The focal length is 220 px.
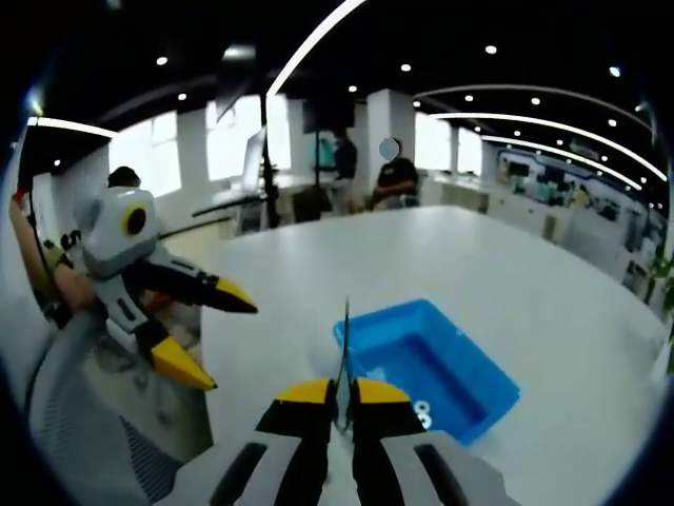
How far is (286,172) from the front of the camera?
3751mm

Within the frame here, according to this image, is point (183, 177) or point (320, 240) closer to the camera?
point (320, 240)

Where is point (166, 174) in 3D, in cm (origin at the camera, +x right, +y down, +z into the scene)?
(-310.1, -169.2, 280.5)

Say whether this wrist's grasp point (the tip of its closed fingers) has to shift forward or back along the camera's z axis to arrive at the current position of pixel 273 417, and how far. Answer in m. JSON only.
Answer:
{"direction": "back", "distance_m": 0.064}

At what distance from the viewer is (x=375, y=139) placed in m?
3.473

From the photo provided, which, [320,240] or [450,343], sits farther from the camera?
[320,240]

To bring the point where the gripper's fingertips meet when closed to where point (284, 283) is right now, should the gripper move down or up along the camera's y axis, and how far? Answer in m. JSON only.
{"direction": "up", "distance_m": 0.036}

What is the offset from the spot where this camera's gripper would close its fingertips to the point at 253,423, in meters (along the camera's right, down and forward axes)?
(-0.090, 0.091, 0.044)

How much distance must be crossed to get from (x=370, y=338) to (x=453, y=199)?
3.028 meters

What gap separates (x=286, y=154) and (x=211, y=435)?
420.8 centimetres

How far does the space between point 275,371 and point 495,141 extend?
6.806 m

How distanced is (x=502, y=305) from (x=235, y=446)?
0.423 meters

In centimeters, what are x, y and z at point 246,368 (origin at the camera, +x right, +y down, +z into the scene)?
(-11.3, 12.0, 23.3)

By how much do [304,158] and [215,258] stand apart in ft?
12.565

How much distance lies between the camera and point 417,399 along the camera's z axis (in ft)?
0.635

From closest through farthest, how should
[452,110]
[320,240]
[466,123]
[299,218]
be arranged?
[320,240] < [299,218] < [452,110] < [466,123]

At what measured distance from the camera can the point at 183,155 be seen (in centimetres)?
282.3

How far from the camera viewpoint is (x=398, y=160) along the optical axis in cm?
208.3

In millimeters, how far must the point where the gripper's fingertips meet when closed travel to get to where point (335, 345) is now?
151

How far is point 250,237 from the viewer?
647mm

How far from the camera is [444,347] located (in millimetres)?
226

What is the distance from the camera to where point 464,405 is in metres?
0.174

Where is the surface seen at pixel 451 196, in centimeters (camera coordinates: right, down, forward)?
(151.8, -99.6, 267.4)

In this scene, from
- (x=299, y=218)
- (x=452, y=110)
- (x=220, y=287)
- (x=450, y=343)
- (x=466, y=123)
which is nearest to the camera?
(x=220, y=287)

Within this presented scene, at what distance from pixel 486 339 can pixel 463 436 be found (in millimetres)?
190

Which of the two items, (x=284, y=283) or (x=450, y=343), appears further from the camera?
(x=284, y=283)

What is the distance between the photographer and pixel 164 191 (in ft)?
9.535
